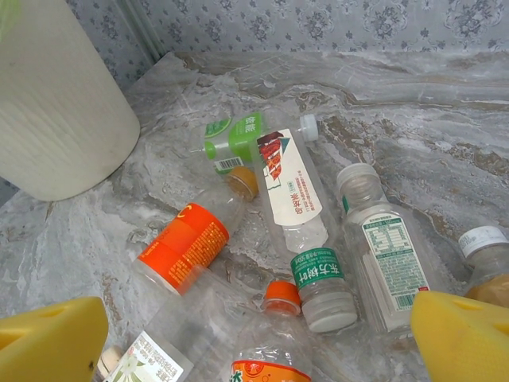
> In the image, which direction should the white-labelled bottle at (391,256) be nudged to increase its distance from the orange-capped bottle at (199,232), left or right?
right
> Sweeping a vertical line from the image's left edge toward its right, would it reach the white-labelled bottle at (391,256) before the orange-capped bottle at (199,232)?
no
